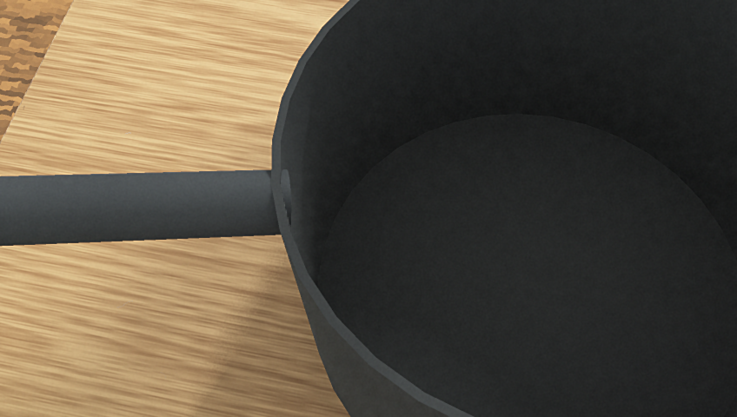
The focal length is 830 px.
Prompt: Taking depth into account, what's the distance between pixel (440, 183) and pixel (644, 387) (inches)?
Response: 5.0

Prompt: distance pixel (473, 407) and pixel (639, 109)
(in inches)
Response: 6.2

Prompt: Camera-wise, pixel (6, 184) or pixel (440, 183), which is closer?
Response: pixel (6, 184)

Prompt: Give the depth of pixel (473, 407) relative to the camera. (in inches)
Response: 13.5

